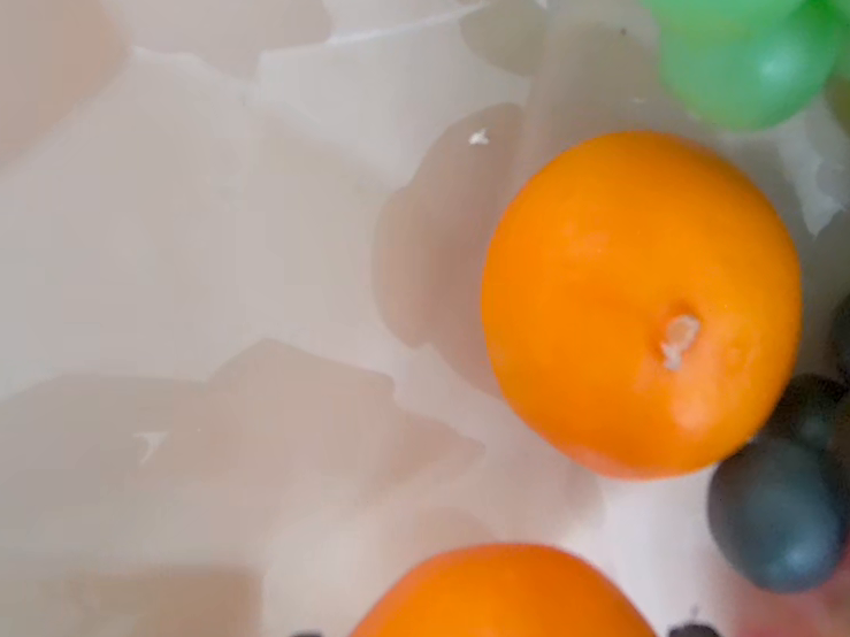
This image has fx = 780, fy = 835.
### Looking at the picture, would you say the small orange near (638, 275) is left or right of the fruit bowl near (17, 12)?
right

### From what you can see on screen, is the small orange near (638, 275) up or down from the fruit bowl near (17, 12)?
down

